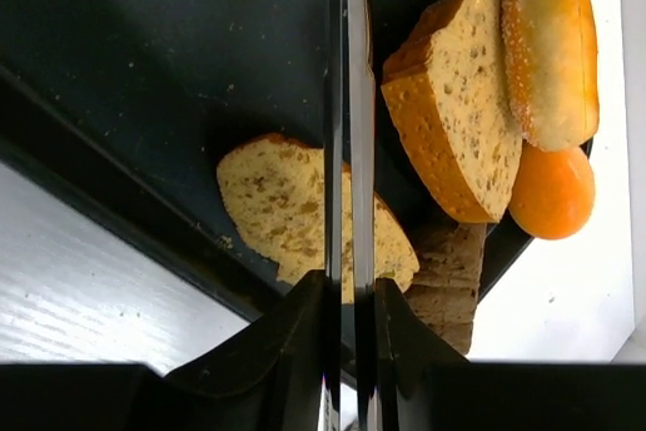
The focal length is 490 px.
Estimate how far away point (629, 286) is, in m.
0.740
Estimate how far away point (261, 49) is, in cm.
18.0
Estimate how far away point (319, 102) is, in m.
0.208
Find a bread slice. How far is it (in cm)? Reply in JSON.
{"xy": [442, 87], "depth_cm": 18.8}
